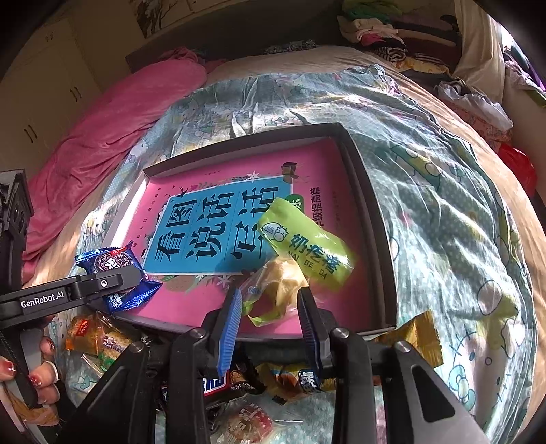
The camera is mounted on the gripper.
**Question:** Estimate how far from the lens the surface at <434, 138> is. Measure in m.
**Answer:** 0.217

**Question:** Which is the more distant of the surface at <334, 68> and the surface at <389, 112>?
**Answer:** surface at <334, 68>

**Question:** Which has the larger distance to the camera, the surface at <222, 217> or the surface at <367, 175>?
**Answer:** surface at <222, 217>

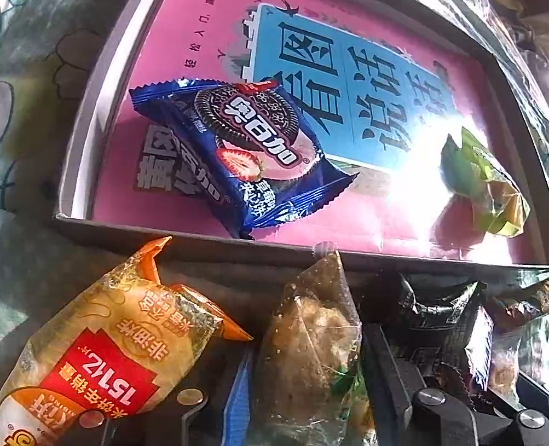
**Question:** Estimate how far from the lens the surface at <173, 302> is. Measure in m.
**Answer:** 0.088

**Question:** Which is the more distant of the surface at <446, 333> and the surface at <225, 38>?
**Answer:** surface at <225, 38>

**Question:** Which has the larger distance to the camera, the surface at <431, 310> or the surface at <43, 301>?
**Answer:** surface at <431, 310>

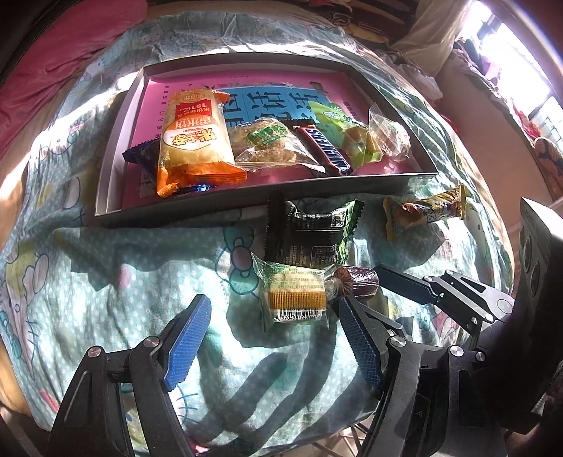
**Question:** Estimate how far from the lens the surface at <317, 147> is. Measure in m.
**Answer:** 0.163

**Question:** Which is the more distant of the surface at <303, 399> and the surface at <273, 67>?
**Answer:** surface at <273, 67>

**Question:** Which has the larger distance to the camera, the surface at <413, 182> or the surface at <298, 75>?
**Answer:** surface at <298, 75>

